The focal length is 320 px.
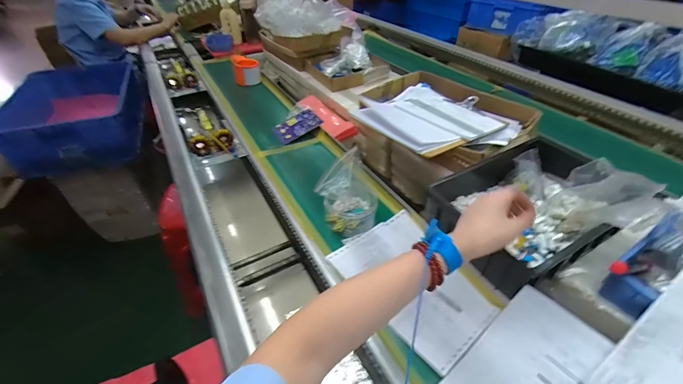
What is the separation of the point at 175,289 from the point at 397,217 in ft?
6.339

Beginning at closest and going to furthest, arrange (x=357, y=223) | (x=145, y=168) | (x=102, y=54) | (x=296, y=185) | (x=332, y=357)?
(x=332, y=357) → (x=357, y=223) → (x=296, y=185) → (x=145, y=168) → (x=102, y=54)

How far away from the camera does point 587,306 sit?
1.452 feet

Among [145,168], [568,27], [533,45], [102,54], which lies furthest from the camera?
[102,54]

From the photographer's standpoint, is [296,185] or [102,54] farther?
[102,54]

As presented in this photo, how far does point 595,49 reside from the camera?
1.045m

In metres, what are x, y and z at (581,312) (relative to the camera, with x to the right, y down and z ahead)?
(0.340, 0.171, 0.446)

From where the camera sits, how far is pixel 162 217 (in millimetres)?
1027

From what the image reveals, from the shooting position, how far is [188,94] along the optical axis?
3.605 ft

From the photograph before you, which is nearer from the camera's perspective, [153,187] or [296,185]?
[296,185]

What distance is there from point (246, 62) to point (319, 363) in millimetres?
1076

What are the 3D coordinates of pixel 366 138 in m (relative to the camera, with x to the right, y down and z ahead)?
(0.068, -0.150, 0.881)

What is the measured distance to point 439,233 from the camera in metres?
0.348

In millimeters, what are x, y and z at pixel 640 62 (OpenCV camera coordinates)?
(903, -391, 953)

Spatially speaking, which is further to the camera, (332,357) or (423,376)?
(423,376)

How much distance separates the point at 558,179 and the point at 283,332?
0.566 metres

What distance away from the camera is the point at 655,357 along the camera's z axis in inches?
13.74

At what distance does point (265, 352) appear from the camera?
279 millimetres

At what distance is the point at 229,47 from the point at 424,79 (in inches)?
35.21

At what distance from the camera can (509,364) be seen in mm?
401

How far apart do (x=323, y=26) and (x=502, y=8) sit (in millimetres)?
1114

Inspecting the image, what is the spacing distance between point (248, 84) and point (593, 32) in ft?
3.948

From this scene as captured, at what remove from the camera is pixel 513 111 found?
28.68 inches
